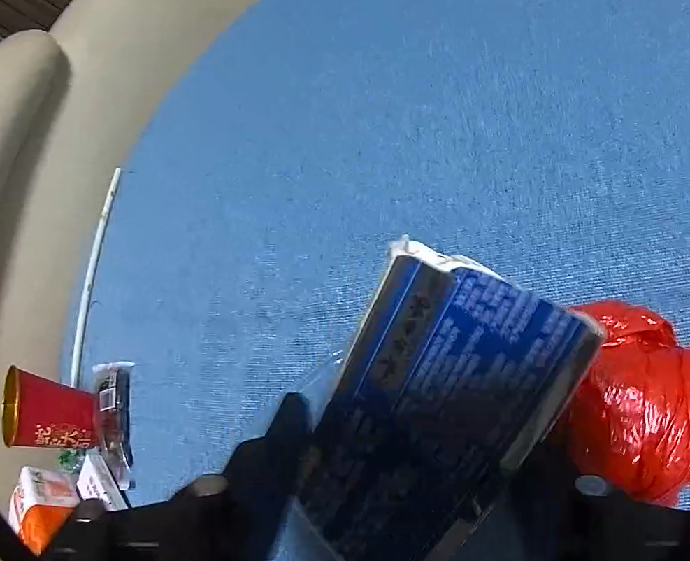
<question>how far away is the spot at pixel (350,87) from the camera in this shot
Answer in mm. Tell me briefly.</question>
<answer>About 260 mm.</answer>
<question>how far away is the blue desk at (493,76) from the camera in this shot
Answer in mm. Tell me briefly.</question>
<answer>About 200 mm.</answer>
<question>how far away is the red plastic bag ball at (661,412) from the camera in this shot
Answer in mm. Tell me briefly.</question>
<answer>About 82 mm.</answer>
<question>how far away is the spot at pixel (313,14) from the camera in this shot
Answer in mm. Tell me briefly.</question>
<answer>About 329 mm.</answer>
<question>how far away is the spot at pixel (598,148) from the camera in this shot
Answer in mm. Tell me briefly.</question>
<answer>About 157 mm.</answer>
<question>how far away is the spot at pixel (91,270) from the camera in this shot
Answer in mm. Tell me briefly.</question>
<answer>About 404 mm.</answer>
<question>Estimate the real-world distance between the blue desk at (493,76) and the red plastic bag ball at (661,412). Answer in mm. Tell me briefly.</question>
<answer>About 185 mm apart.</answer>
<question>Report the point-to-point distance between the spot at pixel (91,270) and the spot at pixel (350,87). Answer in mm. Tell me briefly.</question>
<answer>approx 329 mm</answer>
